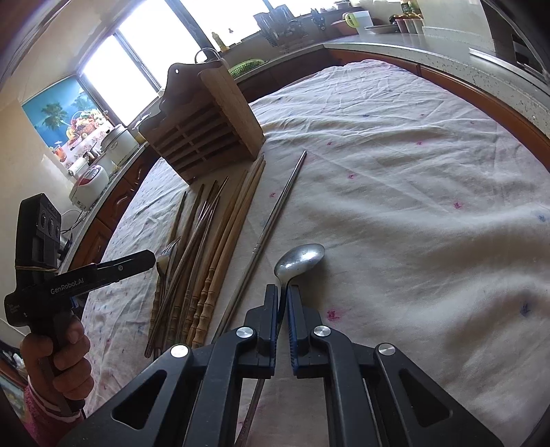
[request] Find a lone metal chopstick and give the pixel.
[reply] (x=275, y=216)
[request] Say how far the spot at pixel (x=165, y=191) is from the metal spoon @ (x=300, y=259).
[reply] Just about 340 mm.
